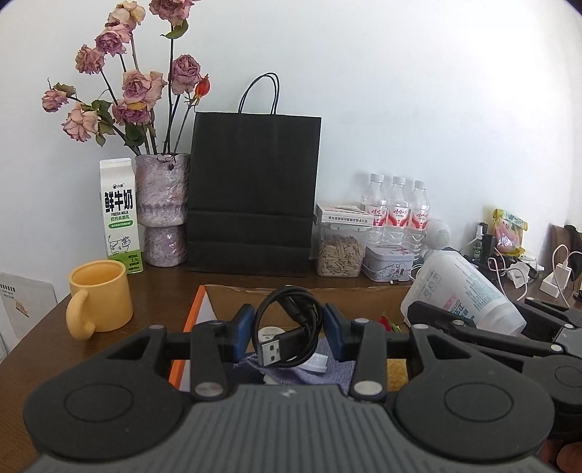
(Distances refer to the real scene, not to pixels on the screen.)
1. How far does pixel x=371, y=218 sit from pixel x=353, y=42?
463 millimetres
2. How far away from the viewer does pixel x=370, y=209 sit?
614 millimetres
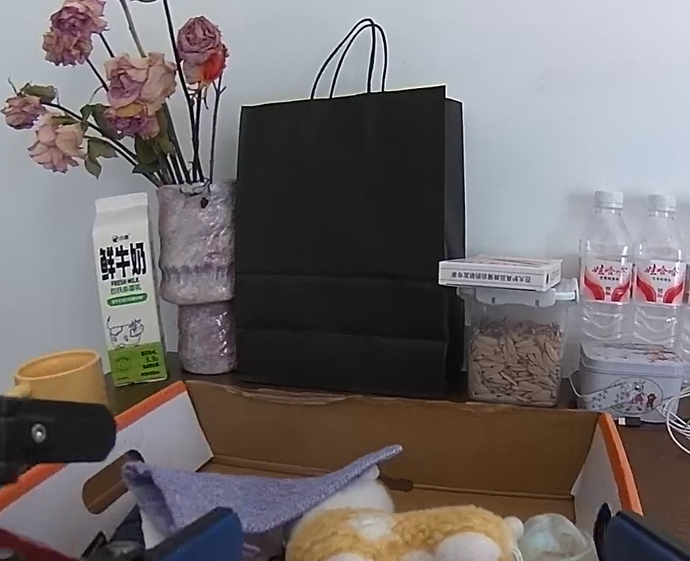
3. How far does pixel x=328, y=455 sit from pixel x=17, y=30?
1065 millimetres
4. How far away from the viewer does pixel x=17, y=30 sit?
917 millimetres
